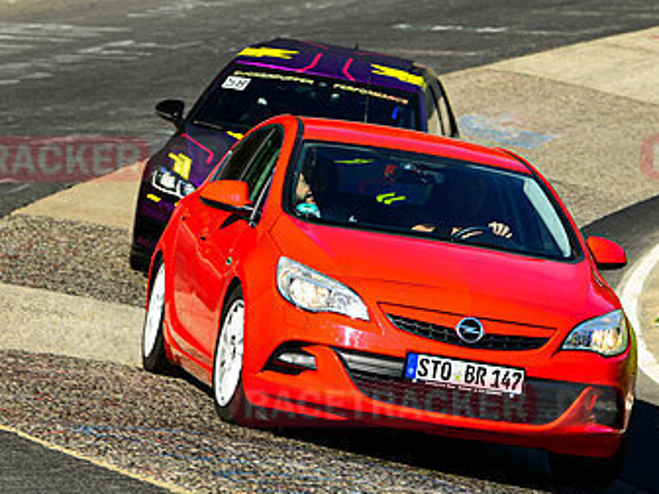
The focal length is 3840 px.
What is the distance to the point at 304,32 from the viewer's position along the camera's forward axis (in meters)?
46.1

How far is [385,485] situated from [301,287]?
1.66 m

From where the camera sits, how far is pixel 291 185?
2051cm

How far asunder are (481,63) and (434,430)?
85.0 feet

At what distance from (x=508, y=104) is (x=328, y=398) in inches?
912

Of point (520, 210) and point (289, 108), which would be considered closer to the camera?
point (520, 210)

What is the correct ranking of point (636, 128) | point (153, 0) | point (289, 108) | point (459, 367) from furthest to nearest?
point (153, 0) > point (636, 128) > point (289, 108) > point (459, 367)

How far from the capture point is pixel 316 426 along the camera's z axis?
18314 mm

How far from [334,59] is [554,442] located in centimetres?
1143

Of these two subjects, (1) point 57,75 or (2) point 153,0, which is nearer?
(1) point 57,75

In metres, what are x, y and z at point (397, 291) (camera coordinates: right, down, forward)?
(0.32, 0.21, 18.39)

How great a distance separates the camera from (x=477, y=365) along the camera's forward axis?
18.1 metres

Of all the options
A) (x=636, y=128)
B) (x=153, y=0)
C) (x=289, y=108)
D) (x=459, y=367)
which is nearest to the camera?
(x=459, y=367)

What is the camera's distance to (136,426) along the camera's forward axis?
18.9 meters

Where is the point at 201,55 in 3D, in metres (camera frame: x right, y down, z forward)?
(-1.46, -2.17, 43.72)

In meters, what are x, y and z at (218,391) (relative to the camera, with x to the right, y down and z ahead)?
(-0.57, 0.74, 19.86)

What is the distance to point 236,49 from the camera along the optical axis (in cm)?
4430

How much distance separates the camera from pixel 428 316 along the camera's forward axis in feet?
59.7

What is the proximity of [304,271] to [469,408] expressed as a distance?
45.2 inches

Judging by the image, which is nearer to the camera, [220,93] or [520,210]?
[520,210]

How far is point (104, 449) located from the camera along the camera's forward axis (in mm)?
17448

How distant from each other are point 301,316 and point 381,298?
396 mm

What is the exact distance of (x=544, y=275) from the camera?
19497 mm
